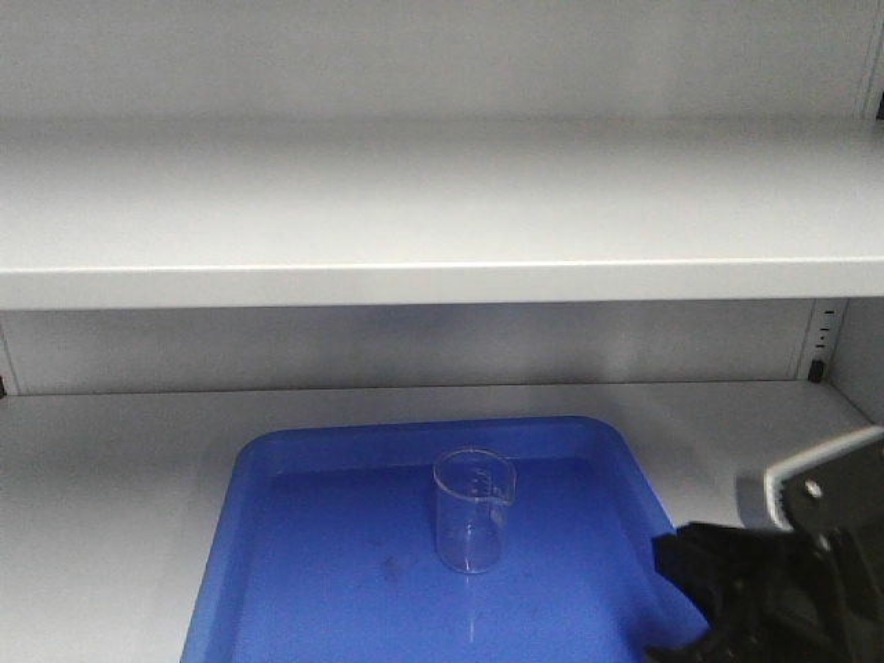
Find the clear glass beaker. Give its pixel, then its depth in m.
(470, 526), 0.526 m
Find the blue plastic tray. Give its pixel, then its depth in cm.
(323, 543), 52.2 cm
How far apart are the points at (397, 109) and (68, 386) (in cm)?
45.0
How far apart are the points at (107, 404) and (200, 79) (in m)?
0.340
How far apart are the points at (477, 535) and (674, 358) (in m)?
0.341
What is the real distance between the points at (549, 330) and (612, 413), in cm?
10.8
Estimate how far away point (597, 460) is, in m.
0.601
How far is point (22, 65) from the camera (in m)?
0.583
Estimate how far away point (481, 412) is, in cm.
68.7
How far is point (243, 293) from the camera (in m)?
0.293
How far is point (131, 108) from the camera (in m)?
0.608
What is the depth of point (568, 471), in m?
0.602
